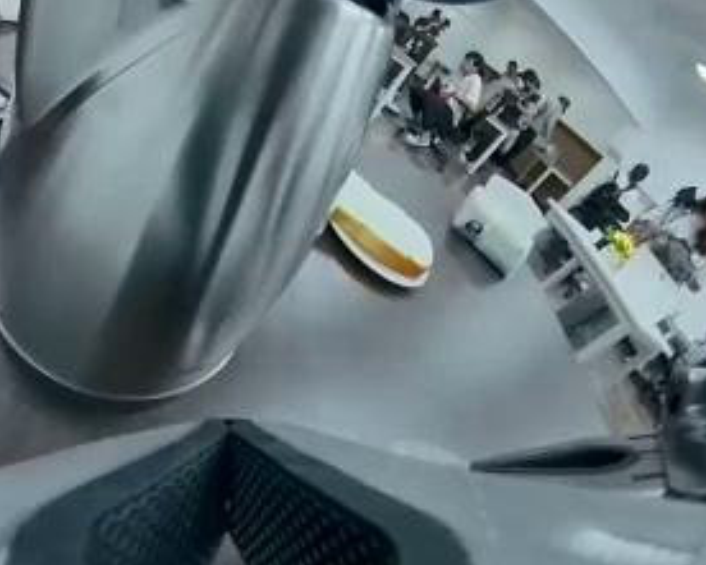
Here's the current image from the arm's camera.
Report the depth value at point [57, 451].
about 0.139 m
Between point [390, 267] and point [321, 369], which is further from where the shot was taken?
point [390, 267]
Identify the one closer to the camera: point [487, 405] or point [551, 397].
point [487, 405]
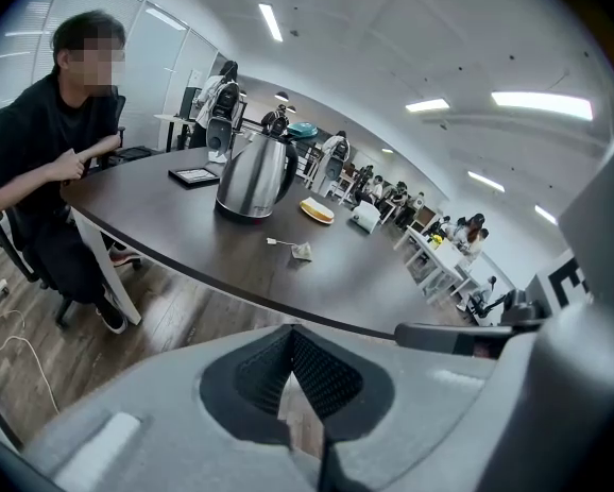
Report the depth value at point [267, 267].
about 0.298 m
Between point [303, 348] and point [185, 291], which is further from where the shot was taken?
point [185, 291]
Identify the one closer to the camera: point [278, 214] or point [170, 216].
point [170, 216]
